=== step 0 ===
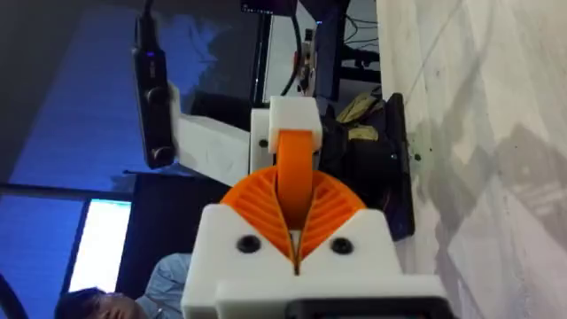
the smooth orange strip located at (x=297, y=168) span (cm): 5.5
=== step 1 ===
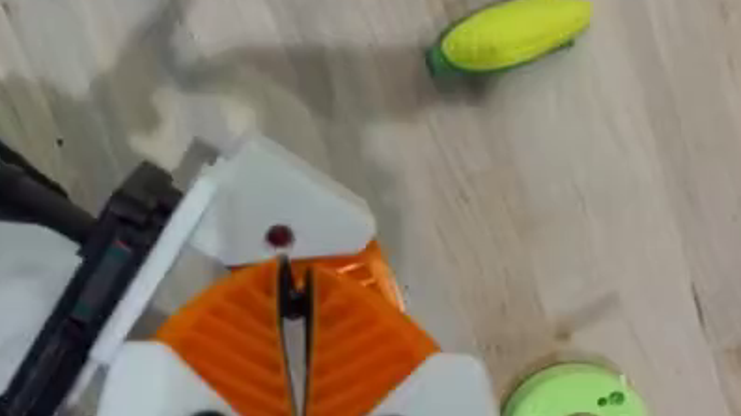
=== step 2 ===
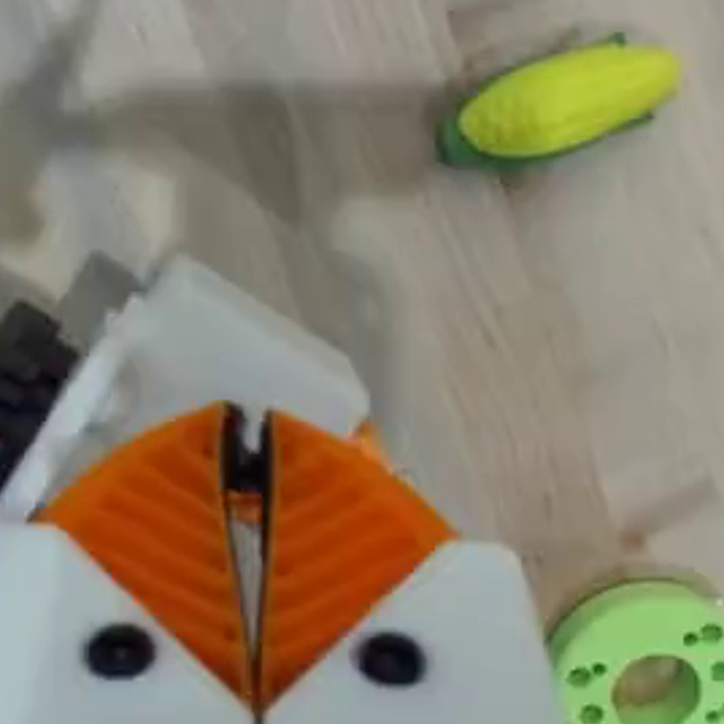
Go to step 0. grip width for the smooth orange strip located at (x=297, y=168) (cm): 2.0
